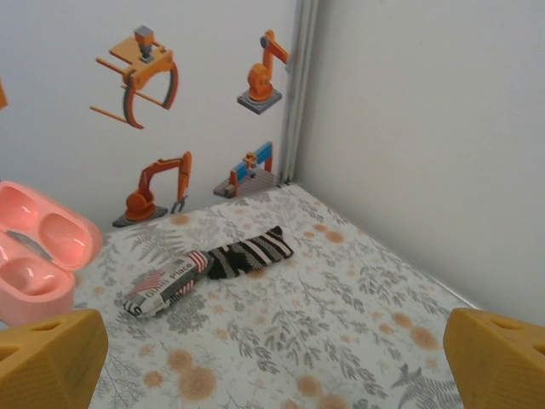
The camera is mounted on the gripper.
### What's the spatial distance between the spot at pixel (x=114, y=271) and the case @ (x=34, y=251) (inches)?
Roughly 18.7 inches.

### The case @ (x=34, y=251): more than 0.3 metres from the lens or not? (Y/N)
N

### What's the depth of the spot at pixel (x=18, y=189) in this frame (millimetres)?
Close to 148 millimetres.

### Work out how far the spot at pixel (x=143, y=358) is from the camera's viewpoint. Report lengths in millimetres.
The depth is 445 millimetres.

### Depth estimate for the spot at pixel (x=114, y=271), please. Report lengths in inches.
22.6 inches from the camera.

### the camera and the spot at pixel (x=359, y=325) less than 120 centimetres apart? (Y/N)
Y

